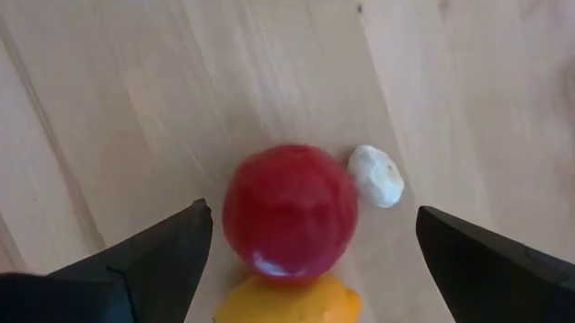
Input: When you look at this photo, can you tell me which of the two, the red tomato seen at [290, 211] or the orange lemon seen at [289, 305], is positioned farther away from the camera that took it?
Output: the orange lemon
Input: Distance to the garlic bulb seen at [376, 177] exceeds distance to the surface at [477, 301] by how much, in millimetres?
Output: approximately 75 millimetres
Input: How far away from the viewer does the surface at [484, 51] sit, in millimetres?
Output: approximately 174 millimetres
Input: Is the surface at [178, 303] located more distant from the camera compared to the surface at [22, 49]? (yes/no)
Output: no
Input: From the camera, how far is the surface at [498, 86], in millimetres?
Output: approximately 177 millimetres
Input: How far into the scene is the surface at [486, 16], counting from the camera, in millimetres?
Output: approximately 172 millimetres
